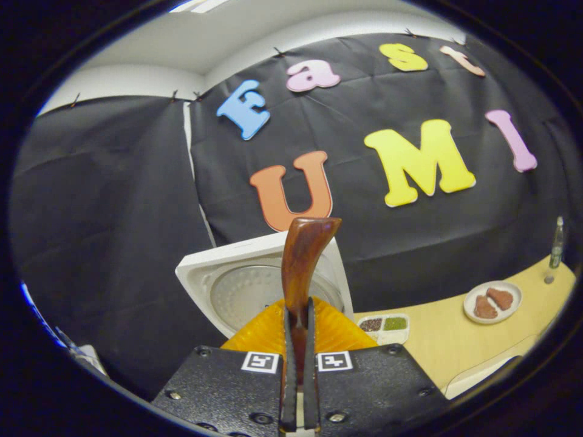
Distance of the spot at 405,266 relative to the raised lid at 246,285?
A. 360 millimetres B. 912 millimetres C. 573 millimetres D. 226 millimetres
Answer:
C. 573 millimetres
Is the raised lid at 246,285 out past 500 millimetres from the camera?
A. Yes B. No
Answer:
B. No
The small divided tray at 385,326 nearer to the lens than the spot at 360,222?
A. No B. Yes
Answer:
B. Yes
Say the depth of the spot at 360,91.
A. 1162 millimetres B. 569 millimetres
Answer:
B. 569 millimetres
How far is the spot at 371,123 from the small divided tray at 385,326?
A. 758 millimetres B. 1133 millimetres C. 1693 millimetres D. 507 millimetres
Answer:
A. 758 millimetres
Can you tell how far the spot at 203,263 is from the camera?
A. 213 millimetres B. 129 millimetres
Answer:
A. 213 millimetres
